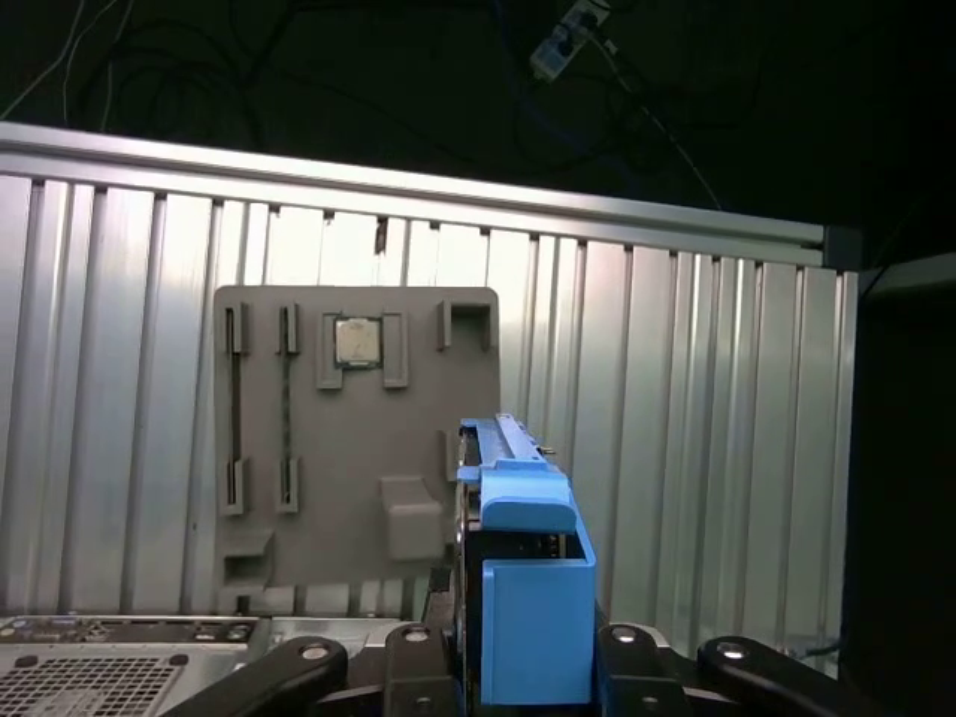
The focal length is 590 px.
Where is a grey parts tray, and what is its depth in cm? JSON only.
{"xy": [347, 387], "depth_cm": 43.3}
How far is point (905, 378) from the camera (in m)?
1.313
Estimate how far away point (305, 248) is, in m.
0.442
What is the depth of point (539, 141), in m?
1.338
